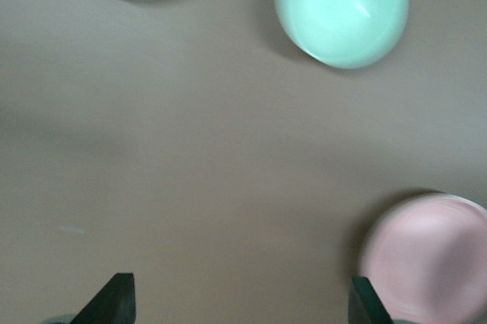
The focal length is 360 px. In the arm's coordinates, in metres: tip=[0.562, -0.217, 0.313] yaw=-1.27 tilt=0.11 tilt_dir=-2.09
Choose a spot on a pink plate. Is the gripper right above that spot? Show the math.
Pink plate: pixel (434, 261)
Where the gripper would land: (239, 166)
Offset right in the picture ≈ 0.258 m
Offset up in the picture ≈ -0.134 m
Picture right, in the arm's axes = (cos(yaw), sin(yaw)) = (cos(-1.27), sin(-1.27)) = (0.296, -0.955)
Picture up, in the arm's axes = (-sin(yaw), cos(yaw)) = (0.955, 0.296)
Move = offset right × picture right + offset up × picture up = 0.258 × (0.296, -0.955) + (-0.134) × (0.955, 0.296) = (-0.052, -0.286) m
New position = tip + move = (0.562, -0.217) + (-0.052, -0.286) = (0.510, -0.503) m
Distance to move = √((-0.052)² + (-0.286)²) = 0.291 m
Lined up (within 0.02 m)? 0.291 ≥ 0.02, so no
